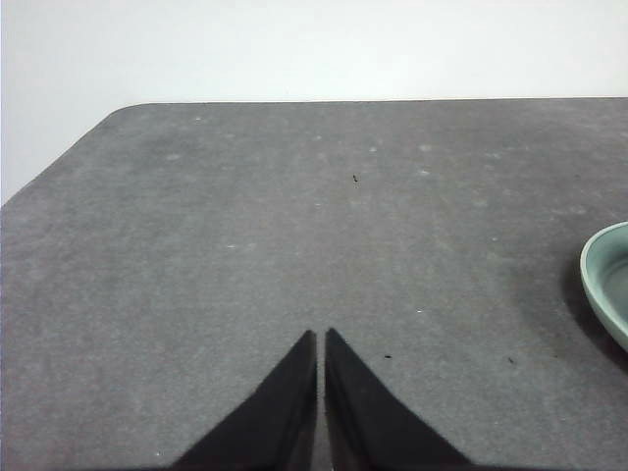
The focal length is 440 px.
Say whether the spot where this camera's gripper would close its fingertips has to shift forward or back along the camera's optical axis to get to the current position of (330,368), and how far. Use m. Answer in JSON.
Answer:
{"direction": "back", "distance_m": 0.020}

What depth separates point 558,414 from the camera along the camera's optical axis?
0.23m

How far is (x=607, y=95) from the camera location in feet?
2.35

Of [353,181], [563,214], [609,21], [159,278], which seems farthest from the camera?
[609,21]

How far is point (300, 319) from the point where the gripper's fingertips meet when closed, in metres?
0.17

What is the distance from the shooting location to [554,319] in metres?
0.29

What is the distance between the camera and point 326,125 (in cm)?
61.6

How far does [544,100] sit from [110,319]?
0.69 m

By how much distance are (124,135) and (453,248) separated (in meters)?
0.45

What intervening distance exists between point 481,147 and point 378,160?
0.13 meters

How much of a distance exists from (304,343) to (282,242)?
263 millimetres

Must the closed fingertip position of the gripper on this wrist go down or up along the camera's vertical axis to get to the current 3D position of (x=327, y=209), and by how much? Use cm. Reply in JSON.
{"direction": "up", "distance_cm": 5.5}

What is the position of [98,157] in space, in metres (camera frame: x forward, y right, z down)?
(0.524, -0.261, -0.092)

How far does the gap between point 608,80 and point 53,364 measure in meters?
0.82

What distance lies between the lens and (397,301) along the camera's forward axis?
1.014 feet

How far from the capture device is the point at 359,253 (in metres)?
0.36

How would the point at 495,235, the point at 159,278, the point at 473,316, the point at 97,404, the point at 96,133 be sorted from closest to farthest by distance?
1. the point at 97,404
2. the point at 473,316
3. the point at 159,278
4. the point at 495,235
5. the point at 96,133

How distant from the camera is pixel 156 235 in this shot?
1.248 ft

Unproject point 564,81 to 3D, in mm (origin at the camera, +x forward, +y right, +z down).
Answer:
(701, 380, -241)

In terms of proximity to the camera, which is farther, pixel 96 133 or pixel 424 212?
pixel 96 133

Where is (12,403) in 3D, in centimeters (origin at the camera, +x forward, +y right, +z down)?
(24.1, -16.7, 9.1)

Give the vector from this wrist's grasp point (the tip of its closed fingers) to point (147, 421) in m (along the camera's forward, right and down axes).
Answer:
(0.109, -0.091, 0.067)

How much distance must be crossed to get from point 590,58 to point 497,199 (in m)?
0.42

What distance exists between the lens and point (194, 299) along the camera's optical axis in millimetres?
312

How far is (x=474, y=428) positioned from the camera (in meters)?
0.23

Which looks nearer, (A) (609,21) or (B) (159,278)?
(B) (159,278)

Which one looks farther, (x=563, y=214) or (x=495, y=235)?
(x=563, y=214)
